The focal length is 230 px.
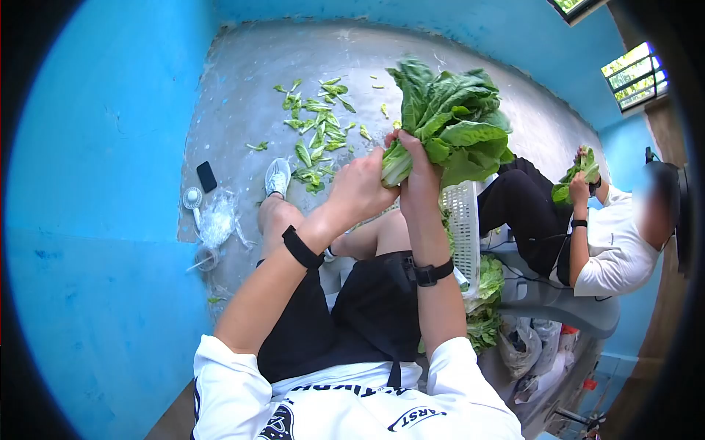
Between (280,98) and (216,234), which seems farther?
(280,98)

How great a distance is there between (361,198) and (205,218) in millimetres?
757

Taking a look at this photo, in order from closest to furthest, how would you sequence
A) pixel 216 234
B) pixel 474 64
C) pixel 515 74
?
1. pixel 216 234
2. pixel 474 64
3. pixel 515 74

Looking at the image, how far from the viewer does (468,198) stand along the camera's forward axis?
833mm

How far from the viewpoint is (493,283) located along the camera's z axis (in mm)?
757

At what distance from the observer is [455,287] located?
1.059ft

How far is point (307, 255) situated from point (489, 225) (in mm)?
1021

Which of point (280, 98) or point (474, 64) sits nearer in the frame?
point (280, 98)

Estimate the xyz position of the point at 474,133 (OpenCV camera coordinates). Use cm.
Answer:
(15.1, -10.6, 22.7)

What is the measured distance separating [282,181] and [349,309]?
60.1 cm

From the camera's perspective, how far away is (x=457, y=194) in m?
0.909

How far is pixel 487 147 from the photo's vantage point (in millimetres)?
266

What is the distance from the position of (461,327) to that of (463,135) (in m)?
0.313

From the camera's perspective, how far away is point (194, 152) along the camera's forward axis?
87.2cm

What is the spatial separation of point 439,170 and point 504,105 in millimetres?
1947

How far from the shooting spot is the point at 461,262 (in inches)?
34.59

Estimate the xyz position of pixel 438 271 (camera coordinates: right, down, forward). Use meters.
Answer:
(0.137, 0.077, 0.324)

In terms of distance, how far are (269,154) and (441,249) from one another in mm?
891

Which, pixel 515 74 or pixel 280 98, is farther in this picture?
pixel 515 74

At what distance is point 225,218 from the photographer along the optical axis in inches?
33.26

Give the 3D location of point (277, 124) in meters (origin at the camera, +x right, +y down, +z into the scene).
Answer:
(-0.352, -0.471, 0.983)

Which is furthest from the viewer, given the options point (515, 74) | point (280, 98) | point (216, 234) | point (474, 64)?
point (515, 74)

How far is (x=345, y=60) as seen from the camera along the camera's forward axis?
1078 millimetres
